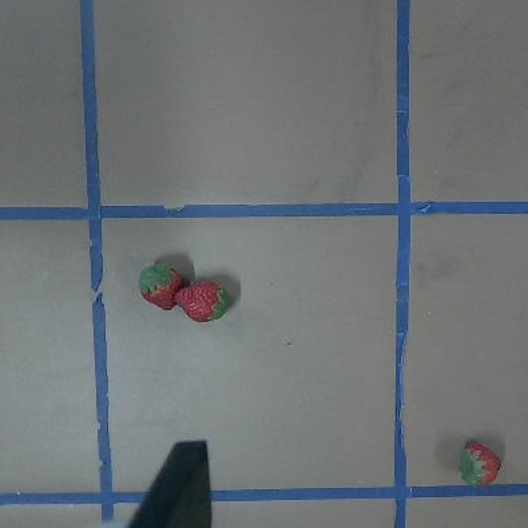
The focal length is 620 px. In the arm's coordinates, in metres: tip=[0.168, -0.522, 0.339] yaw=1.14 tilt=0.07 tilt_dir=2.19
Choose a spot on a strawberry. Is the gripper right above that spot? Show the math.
Strawberry: pixel (162, 281)
Where the gripper would land: (352, 284)
Offset right in the picture ≈ -0.143 m
Offset up in the picture ≈ 0.010 m
Picture right, in the arm's axes = (cos(yaw), sin(yaw)) = (cos(1.14), sin(1.14)) = (0.418, 0.909)
Picture up, in the arm's axes = (-sin(yaw), cos(yaw)) = (-0.909, 0.418)
Move = offset right × picture right + offset up × picture up = -0.143 × (0.418, 0.909) + 0.010 × (-0.909, 0.418) = (-0.069, -0.126) m
Target = tip + move = (0.168, -0.522) + (-0.069, -0.126) = (0.099, -0.648) m
Length of the move = √((-0.069)² + (-0.126)²) = 0.144 m
Lined up (within 0.02 m)? 0.144 ≥ 0.02, so no
